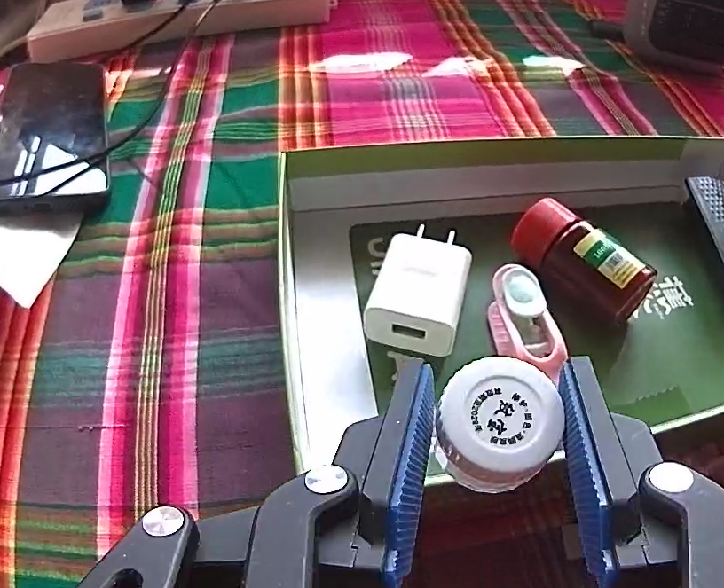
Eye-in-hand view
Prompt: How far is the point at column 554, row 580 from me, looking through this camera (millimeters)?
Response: approx. 149 millimeters

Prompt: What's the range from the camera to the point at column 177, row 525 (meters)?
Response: approx. 0.074 meters

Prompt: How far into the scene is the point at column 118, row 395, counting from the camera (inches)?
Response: approx. 7.6 inches

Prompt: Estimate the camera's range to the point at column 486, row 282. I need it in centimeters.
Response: approx. 22.3 centimeters

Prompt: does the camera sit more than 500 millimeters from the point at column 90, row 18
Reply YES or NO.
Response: NO

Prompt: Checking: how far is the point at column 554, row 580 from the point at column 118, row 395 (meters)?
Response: approx. 0.165 meters

